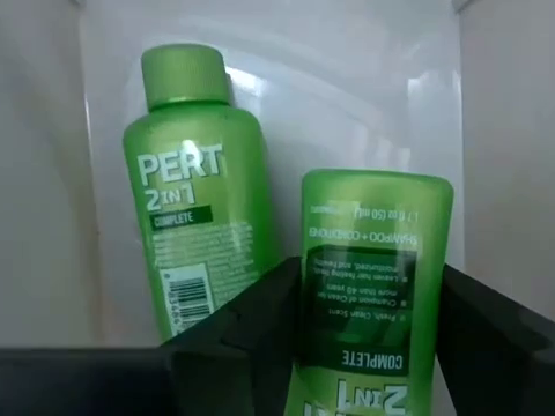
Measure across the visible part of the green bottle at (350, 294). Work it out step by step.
Real span ≈ 3.2 cm
Edge pixels: (300, 289), (438, 303)
Span in the image = √((438 − 300)² + (303 − 289)²) = 139 px
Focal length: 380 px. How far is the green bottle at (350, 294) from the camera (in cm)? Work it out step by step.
Depth = focal length × real span / span in the image = 380 × 3.2 / 139 = 8.7 cm
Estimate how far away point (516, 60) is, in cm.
10.5
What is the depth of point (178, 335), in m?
0.062
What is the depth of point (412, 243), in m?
0.082
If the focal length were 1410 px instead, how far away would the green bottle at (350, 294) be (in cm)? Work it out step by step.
Depth = focal length × real span / span in the image = 1410 × 3.2 / 139 = 32.5 cm
